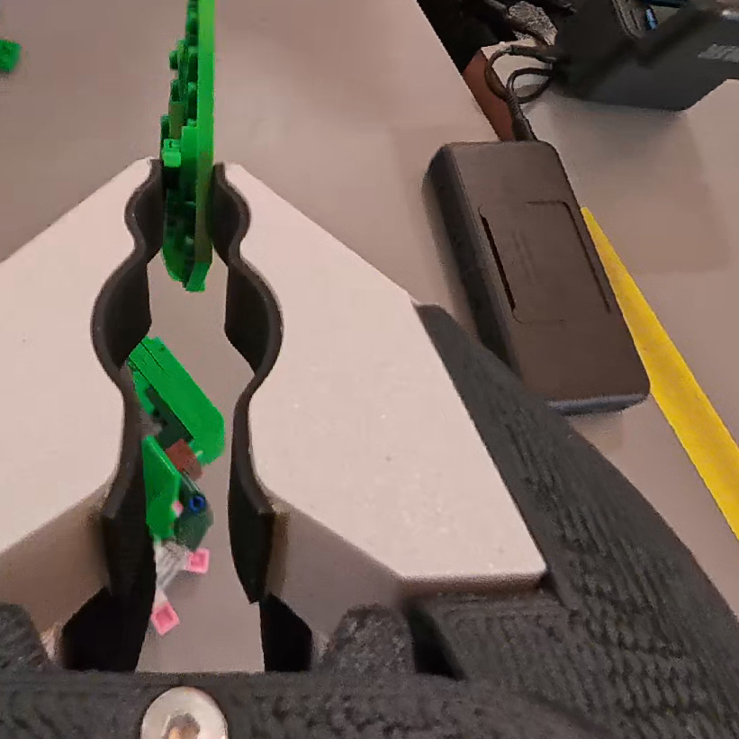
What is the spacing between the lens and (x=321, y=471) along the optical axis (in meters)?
0.078

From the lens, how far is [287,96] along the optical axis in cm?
35.4

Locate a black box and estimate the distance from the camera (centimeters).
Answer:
(533,284), 33.8 centimeters

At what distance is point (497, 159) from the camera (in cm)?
35.4

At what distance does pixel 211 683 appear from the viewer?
57mm

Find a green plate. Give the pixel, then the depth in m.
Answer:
(194, 116), 0.135 m

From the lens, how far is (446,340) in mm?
96

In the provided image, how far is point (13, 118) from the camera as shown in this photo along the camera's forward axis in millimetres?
300

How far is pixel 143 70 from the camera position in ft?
1.087

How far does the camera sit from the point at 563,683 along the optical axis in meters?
0.067
